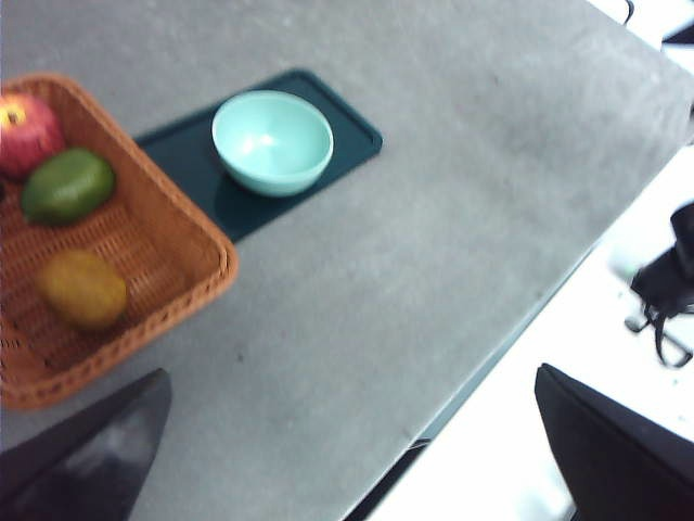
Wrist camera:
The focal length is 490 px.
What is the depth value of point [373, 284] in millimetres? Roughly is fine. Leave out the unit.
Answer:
496
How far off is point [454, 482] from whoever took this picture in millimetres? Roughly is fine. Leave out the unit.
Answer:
412
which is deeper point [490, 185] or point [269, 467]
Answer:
point [490, 185]
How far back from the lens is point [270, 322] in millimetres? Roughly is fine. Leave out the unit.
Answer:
453
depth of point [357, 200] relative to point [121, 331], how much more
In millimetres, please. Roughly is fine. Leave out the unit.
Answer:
139
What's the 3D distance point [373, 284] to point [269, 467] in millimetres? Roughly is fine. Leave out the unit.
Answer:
195
